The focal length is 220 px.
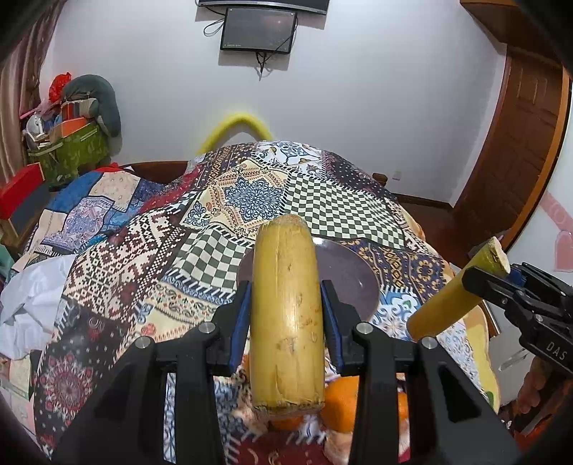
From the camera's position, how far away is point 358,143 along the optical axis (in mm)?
1421

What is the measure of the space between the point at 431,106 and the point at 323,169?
4.654ft

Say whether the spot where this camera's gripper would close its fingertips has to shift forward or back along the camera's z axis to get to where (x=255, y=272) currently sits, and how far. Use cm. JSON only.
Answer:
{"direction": "back", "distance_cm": 2.0}

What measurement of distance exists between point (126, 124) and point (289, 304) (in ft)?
5.379

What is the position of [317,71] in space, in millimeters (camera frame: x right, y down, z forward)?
(184, -958, 1061)

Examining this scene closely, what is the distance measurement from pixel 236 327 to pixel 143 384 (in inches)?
1.74

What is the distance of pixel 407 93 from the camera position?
3.783 ft

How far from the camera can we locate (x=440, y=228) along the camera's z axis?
164.2 cm

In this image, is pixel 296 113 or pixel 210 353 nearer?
pixel 210 353

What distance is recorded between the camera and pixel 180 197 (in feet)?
1.536

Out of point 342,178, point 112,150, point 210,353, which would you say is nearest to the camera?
point 210,353

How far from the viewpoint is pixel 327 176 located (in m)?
0.547

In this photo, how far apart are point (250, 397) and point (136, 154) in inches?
64.74

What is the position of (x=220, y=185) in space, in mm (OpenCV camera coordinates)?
(-133, -90, 420)

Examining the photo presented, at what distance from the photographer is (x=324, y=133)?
135.0cm

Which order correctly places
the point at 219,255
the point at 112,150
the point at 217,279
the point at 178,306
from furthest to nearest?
the point at 112,150 → the point at 219,255 → the point at 217,279 → the point at 178,306

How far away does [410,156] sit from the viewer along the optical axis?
1516mm

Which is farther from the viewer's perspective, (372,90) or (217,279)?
(372,90)

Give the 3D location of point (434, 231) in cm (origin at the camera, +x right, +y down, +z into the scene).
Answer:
(126.0, 0.5, 158.4)

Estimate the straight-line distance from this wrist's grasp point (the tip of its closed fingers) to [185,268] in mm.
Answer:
178

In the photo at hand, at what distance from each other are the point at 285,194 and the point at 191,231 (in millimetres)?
216

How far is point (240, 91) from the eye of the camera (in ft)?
3.624

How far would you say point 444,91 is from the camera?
3.648 feet

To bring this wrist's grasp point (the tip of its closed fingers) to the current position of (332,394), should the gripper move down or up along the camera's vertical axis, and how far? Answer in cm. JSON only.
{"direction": "down", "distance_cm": 11.1}

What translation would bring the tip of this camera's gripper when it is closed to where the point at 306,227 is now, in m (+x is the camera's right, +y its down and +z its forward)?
(0.011, -0.037, 0.000)

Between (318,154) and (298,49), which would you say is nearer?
(318,154)

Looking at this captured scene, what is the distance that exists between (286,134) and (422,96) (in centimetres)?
106.9
